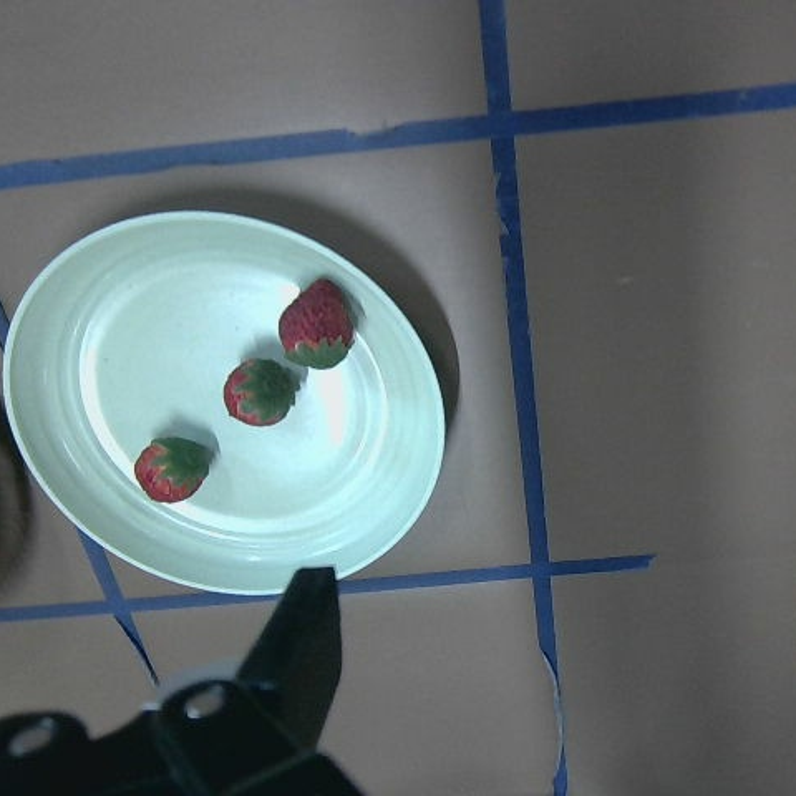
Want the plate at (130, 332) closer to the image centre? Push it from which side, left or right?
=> left
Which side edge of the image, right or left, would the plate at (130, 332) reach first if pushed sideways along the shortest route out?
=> left
